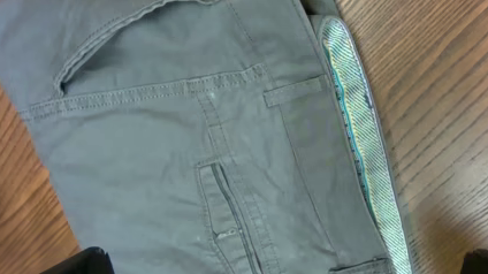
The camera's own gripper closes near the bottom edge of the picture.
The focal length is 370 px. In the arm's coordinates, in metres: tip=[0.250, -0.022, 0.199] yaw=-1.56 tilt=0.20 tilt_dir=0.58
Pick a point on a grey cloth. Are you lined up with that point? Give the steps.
Grey cloth: pixel (165, 76)
Going straight down, the gripper lands at: (315, 115)
Offset right in the image ≈ -0.114 m
Offset up in the image ≈ 0.026 m
Image right, in the arm's axes = (cos(yaw), sin(yaw)) = (cos(-1.56), sin(-1.56)) = (0.011, -1.000)
Image up, in the arm's axes = (-sin(yaw), cos(yaw)) = (1.000, 0.011)
Move = offset right × image right + offset up × image up = -0.114 × (0.011, -1.000) + 0.026 × (1.000, 0.011) = (0.025, 0.114) m
New position = tip + move = (0.250, -0.022) + (0.025, 0.114) = (0.275, 0.092) m
Length of the move = √(0.025² + 0.114²) = 0.117 m
Lined up (within 0.02 m)? 0.117 ≥ 0.02, so no
